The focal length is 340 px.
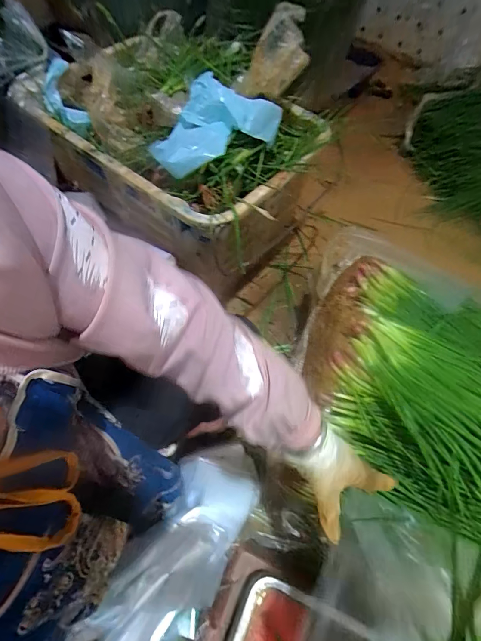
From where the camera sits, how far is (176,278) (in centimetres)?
30.9

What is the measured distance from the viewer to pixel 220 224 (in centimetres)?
65.2

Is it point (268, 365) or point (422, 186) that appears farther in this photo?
point (422, 186)

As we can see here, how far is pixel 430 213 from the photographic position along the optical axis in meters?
1.209

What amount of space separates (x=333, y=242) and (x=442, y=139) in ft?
2.626

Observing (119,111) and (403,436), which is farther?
(119,111)

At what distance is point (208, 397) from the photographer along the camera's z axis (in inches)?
14.17

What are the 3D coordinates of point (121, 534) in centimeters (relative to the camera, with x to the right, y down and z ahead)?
(-15.5, 28.1, 44.5)

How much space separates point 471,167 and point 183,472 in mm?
1346

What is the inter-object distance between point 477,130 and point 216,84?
106.5 centimetres

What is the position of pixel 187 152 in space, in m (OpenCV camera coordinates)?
(-0.104, -0.329, 0.662)

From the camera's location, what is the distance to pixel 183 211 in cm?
65.6

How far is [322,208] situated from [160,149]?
72.2cm

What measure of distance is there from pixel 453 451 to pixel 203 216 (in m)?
0.597

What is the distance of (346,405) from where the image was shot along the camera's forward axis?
0.595m

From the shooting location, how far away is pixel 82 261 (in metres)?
0.236

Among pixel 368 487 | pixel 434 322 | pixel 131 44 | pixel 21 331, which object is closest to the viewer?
pixel 21 331

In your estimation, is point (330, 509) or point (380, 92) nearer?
point (330, 509)

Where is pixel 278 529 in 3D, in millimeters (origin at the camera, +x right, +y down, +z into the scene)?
(80, 436, 708)

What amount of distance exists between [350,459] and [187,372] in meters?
0.226

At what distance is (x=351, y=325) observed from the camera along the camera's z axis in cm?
58.8

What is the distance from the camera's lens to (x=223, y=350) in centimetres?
33.2

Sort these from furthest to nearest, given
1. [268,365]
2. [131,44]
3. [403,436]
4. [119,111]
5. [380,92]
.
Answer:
1. [380,92]
2. [131,44]
3. [119,111]
4. [403,436]
5. [268,365]
